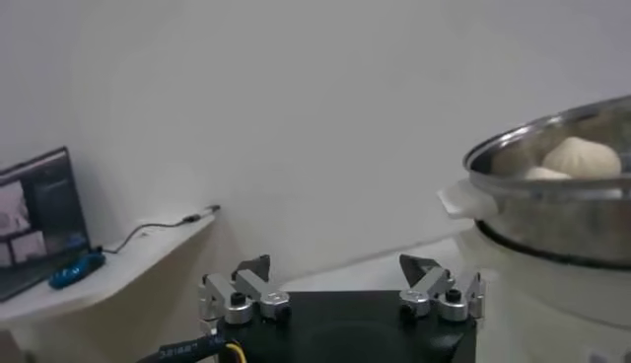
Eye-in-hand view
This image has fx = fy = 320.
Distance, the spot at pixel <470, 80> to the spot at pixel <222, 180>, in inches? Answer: 21.2 in
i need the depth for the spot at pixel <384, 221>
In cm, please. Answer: 68.7 cm
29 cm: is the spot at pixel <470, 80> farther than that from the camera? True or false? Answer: True
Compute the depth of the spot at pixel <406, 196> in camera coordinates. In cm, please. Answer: 67.1 cm
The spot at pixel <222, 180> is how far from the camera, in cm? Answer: 70.6 cm
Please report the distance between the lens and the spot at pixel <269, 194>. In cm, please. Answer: 70.2 cm
